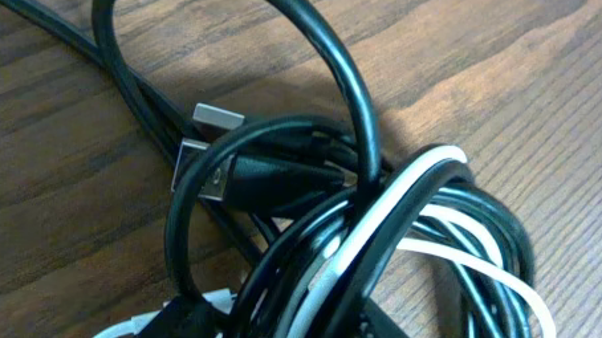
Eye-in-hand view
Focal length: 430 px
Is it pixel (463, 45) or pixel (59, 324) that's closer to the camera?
pixel (59, 324)
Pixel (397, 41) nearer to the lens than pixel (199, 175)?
no
